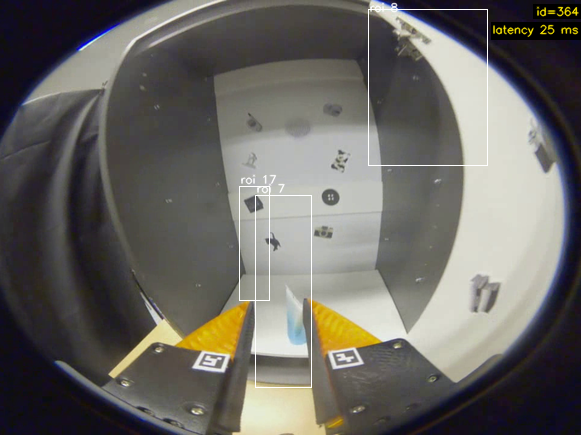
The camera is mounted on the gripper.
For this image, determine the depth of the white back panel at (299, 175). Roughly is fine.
about 43 centimeters
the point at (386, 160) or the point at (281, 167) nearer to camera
the point at (386, 160)
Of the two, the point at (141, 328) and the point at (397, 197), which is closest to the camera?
the point at (397, 197)
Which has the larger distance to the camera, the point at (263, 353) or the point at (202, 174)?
the point at (202, 174)
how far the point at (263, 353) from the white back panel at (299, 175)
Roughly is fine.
about 40 centimeters
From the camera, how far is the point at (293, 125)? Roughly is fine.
about 41 centimeters
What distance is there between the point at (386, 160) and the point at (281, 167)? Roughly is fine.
about 23 centimeters
